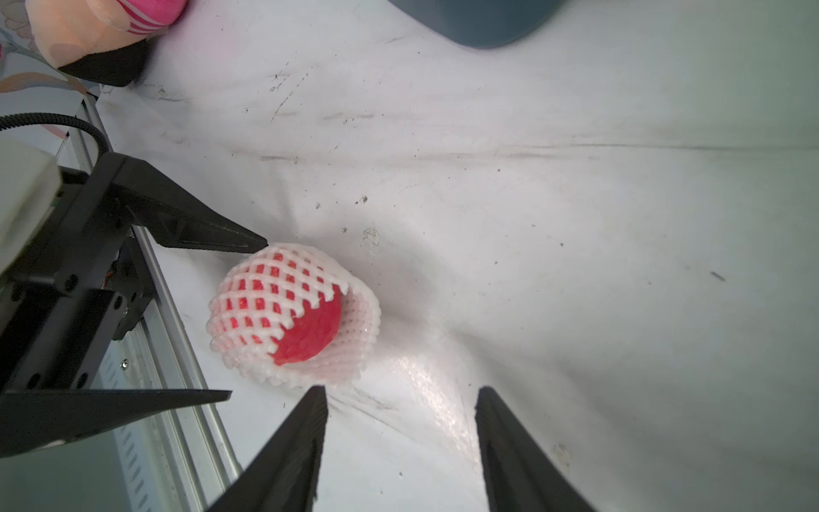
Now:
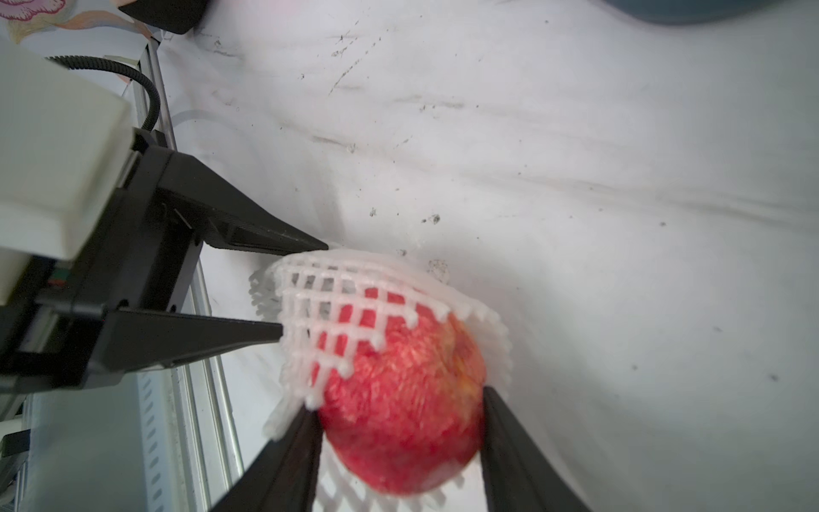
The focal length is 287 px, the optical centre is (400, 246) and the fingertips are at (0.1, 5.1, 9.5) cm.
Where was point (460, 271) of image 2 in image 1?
[386, 232]
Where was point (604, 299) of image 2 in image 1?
[474, 226]
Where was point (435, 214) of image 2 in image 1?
[364, 196]
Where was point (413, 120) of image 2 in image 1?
[339, 131]
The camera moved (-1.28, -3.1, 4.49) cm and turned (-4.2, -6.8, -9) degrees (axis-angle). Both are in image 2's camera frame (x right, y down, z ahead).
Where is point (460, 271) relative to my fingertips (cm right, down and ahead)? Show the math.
Same point in image 1: (386, 232)
Lens distortion: small
Corrected for the turn = (386, 232) rotated by (4.2, 6.8, 9) degrees = (424, 211)
Parallax in y = 211 - 271 = -60 px
Pixels from centre = 211 - 246 = -35 px
Depth = (focal length · move down - pixels from centre · move ahead) / parallax = (287 · (-3.1) - (-35) · 4.49) / (-60) = (-889.7 - (-157.15)) / (-60) = -732.55 / (-60) = 12.2 cm
Right of the camera = (x - centre x) · depth / focal length = (460 - 400) · 12.2 / 287 = 2.6 cm
Down from the camera = (y - centre y) · depth / focal length = (271 - 246) · 12.2 / 287 = 1.1 cm
Offset = (right, down, depth) - fingertips = (2.6, 1.1, 12.2) - (0.1, 5.1, 9.5) = (2.5, -4.0, 2.7) cm
Between the fingers? no
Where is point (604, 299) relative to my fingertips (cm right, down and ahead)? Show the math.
Same point in image 1: (474, 226)
Lens distortion: small
Corrected for the turn = (474, 226) rotated by (4.2, 6.8, 9) degrees = (516, 219)
Parallax in x = 516 - 604 = -88 px
Pixels from centre = 516 - 400 = 116 px
Depth = (focal length · move right - pixels from centre · move ahead) / parallax = (287 · (-1.28) - 116 · 4.49) / (-88) = (-367.36 - 520.84) / (-88) = -888.2 / (-88) = 10.1 cm
Right of the camera = (x - centre x) · depth / focal length = (604 - 400) · 10.1 / 287 = 7.2 cm
Down from the camera = (y - centre y) · depth / focal length = (299 - 246) · 10.1 / 287 = 1.9 cm
Offset = (right, down, depth) - fingertips = (7.2, 1.9, 10.1) - (0.1, 5.1, 9.5) = (7.1, -3.2, 0.6) cm
Between the fingers? no
